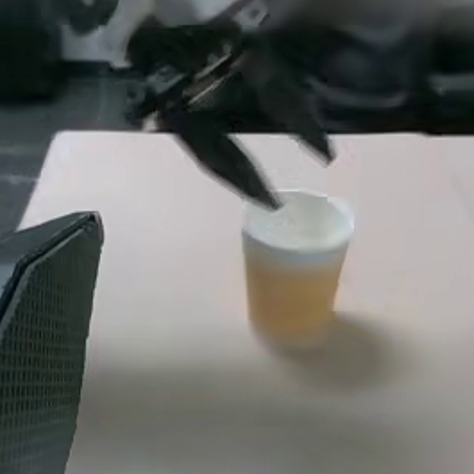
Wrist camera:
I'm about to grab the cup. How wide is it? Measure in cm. Approximately 5.9 centimetres.
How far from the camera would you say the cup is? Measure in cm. Approximately 42.3 centimetres.
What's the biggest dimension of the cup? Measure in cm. Approximately 10.2 centimetres.
